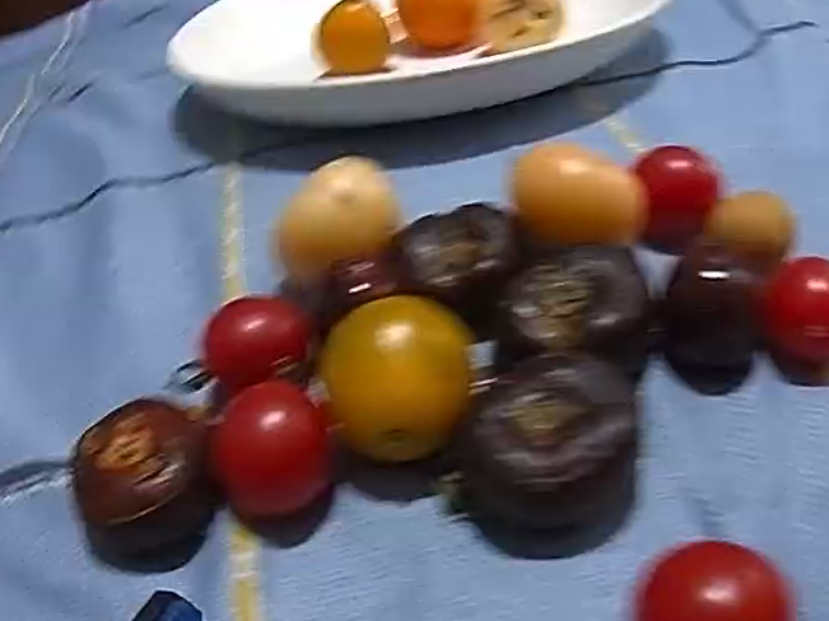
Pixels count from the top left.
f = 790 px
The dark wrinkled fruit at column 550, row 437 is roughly 3.9 centimeters across.
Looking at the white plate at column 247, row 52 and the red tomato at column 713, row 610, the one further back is the white plate.
